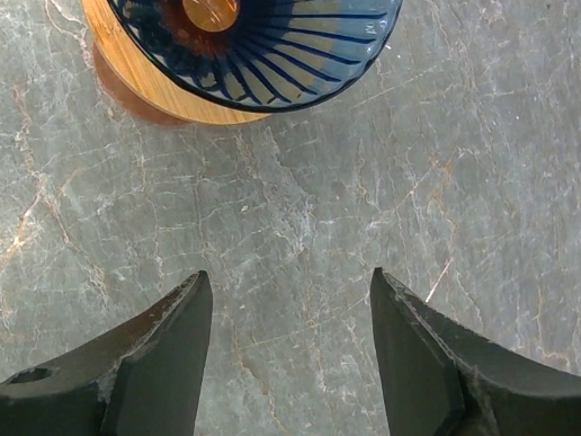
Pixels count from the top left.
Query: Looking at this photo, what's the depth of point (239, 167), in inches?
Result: Close to 13.6 inches.
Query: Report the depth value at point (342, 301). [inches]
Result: It's roughly 15.5 inches from the lens.
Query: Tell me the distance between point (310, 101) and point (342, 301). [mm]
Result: About 268 millimeters.
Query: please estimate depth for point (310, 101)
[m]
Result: Looks like 0.150 meters.
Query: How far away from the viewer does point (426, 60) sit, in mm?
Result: I'd estimate 389 millimeters.
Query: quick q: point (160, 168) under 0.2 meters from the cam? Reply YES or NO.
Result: NO
